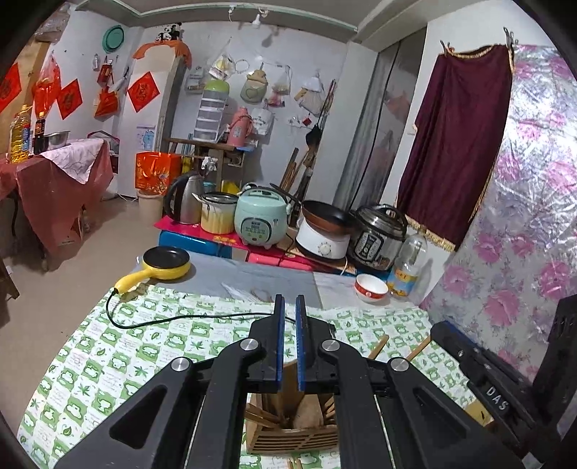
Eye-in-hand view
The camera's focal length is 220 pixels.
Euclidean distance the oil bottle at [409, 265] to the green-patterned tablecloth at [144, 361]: 826 mm
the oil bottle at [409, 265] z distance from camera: 719 mm
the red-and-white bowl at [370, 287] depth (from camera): 701 mm
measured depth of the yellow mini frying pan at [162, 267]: 538 mm
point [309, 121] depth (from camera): 2029 mm
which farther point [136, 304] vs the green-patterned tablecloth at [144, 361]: point [136, 304]
